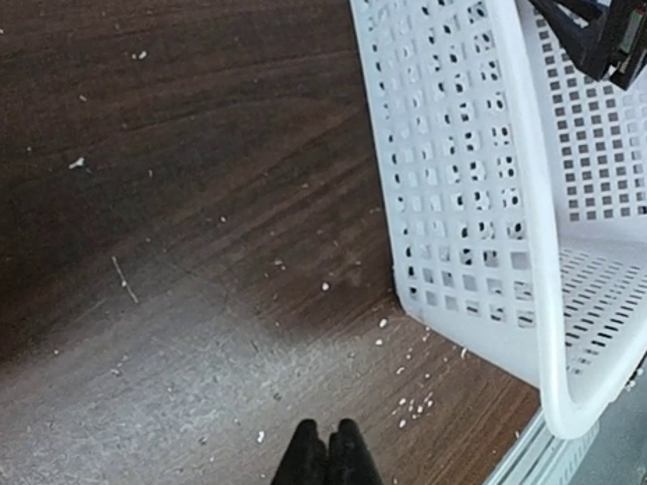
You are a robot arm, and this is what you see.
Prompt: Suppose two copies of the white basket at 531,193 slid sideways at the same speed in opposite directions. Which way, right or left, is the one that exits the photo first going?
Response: Right

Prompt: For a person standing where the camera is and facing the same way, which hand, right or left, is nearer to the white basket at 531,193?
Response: Right

